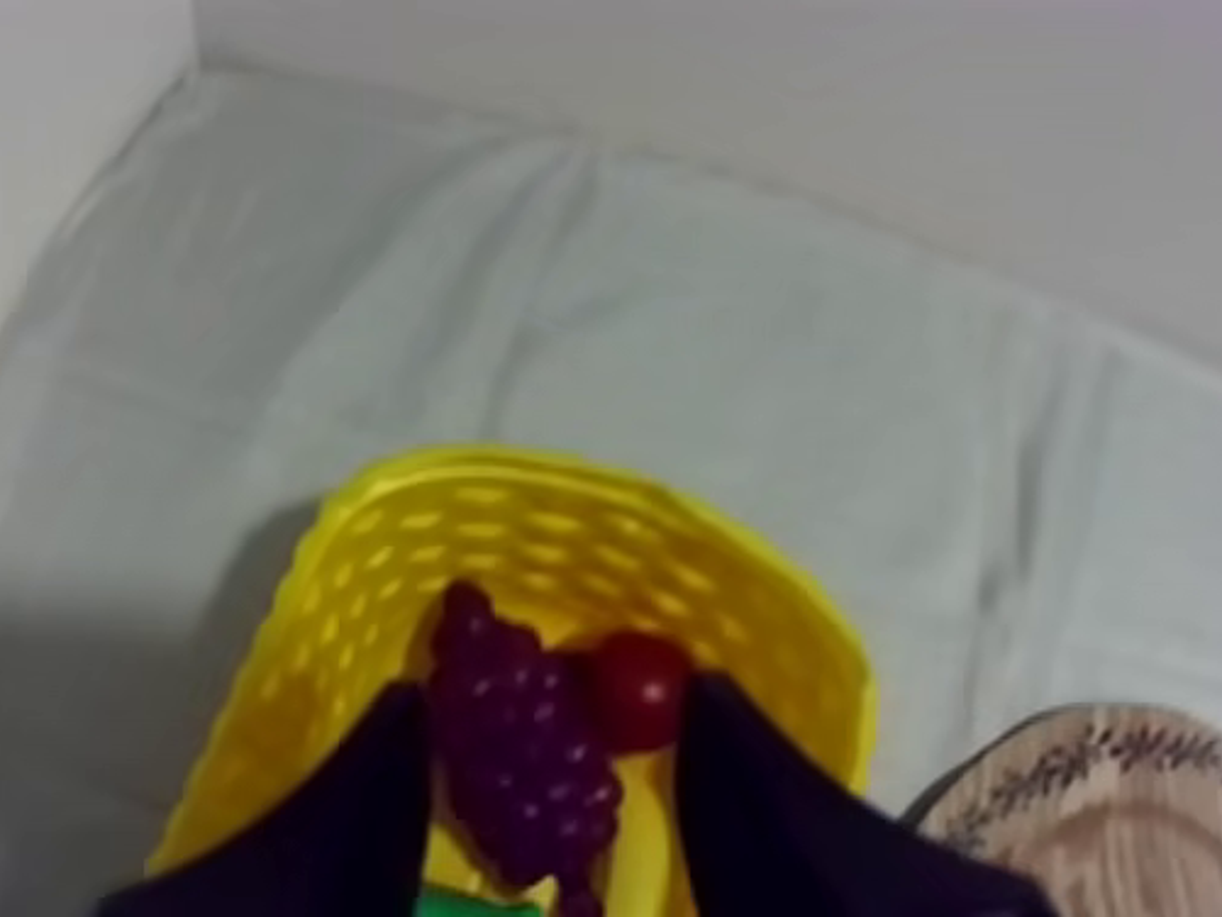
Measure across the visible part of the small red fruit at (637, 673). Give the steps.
True span: about 4.6 cm
Endpoints: (629, 629), (651, 749)
Apparent span = sqrt((651 - 629)^2 + (749 - 629)^2) = 122 px
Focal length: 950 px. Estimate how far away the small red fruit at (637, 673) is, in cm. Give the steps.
Depth = focal length * true span / apparent span = 950 * 4.6 / 122 = 35.8 cm
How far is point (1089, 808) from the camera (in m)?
0.355
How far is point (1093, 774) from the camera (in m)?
0.361
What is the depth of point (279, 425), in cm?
41.2
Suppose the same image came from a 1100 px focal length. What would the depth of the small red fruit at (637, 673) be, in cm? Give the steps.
Depth = focal length * true span / apparent span = 1100 * 4.6 / 122 = 41.5 cm
